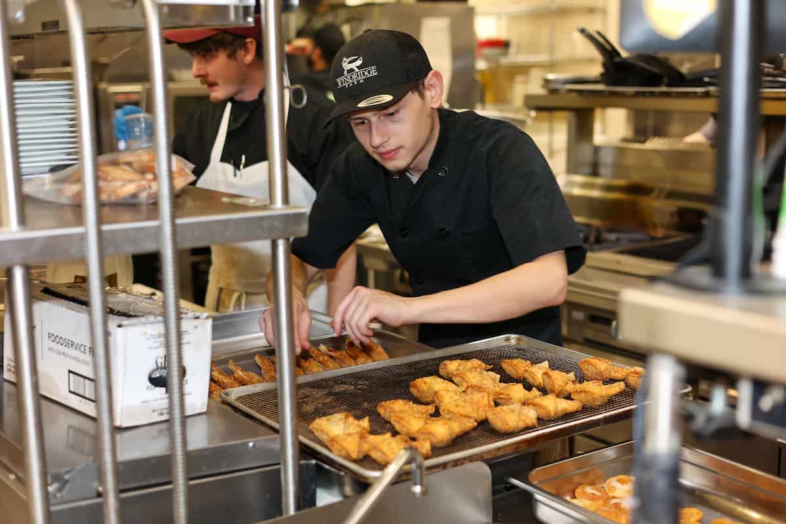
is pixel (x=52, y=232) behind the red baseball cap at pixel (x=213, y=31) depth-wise No.
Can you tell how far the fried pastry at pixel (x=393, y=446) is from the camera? Approx. 2.06m.
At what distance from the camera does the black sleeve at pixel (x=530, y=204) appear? Approx. 2.57m.
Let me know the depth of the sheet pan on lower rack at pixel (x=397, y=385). Approx. 2.38m.
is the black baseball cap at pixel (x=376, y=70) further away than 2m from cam Yes.
